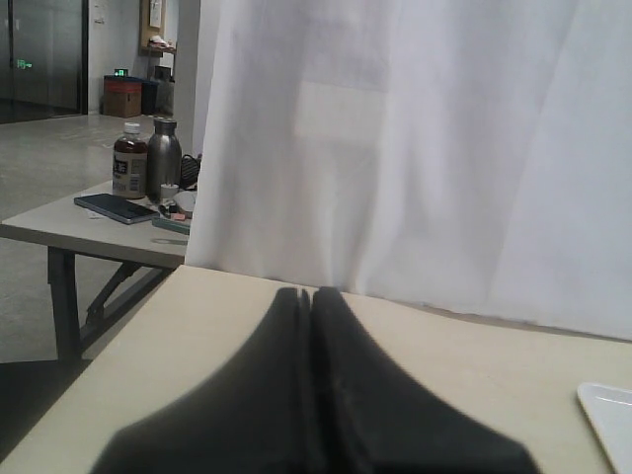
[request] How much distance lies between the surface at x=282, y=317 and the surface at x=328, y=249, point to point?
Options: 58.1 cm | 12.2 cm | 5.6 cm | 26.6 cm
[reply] 58.1 cm
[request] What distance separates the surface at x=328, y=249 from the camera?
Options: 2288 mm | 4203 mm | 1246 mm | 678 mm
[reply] 678 mm
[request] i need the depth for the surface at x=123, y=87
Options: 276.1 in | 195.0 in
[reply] 195.0 in
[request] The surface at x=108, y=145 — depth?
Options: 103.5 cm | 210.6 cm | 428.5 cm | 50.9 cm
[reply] 428.5 cm
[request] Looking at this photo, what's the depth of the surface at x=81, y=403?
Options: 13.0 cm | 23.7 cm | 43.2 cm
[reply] 43.2 cm
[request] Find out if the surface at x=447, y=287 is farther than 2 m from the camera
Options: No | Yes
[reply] No
